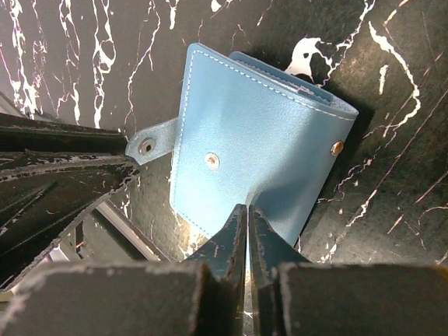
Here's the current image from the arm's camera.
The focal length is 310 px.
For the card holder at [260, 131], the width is 7.9 cm.
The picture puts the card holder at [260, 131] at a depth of 13.2 cm.
